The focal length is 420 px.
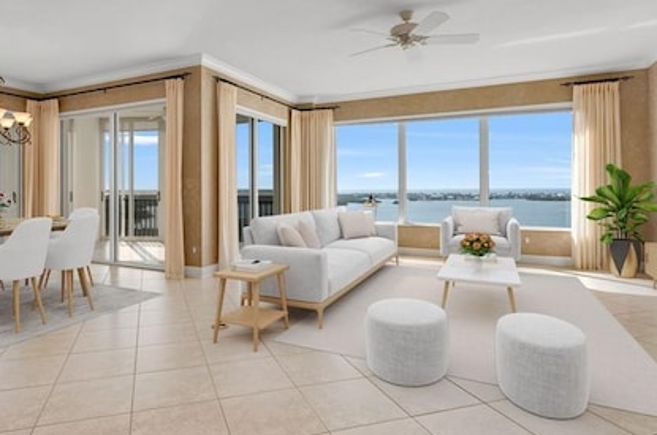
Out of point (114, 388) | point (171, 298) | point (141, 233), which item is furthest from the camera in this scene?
point (141, 233)

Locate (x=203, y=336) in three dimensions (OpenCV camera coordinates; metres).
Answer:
(-0.99, 0.92, 3.21)

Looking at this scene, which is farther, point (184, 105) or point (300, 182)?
point (300, 182)

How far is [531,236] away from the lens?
6.89 m

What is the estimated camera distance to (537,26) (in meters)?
4.53

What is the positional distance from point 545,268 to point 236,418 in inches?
220

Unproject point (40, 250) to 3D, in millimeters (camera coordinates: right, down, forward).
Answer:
(-2421, 283, 3233)

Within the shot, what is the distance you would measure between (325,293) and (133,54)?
12.1 feet

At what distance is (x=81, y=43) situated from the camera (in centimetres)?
426

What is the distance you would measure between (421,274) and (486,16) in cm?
307

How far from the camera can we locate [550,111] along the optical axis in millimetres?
6660

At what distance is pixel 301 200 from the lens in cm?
777

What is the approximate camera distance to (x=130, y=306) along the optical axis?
3.92 metres

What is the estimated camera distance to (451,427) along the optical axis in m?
2.17

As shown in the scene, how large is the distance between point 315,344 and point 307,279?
1.88 feet

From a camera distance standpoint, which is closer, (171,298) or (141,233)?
(171,298)

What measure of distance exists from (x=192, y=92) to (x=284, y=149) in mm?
2641

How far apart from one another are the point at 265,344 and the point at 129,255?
13.0 ft

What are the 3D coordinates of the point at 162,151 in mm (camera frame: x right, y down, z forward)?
(-2569, -1023, 6129)

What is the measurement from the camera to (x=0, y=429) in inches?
73.1

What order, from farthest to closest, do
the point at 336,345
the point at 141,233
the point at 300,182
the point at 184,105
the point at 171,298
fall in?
1. the point at 300,182
2. the point at 141,233
3. the point at 184,105
4. the point at 171,298
5. the point at 336,345

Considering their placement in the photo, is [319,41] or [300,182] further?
[300,182]

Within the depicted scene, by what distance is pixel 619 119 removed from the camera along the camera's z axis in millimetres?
6205
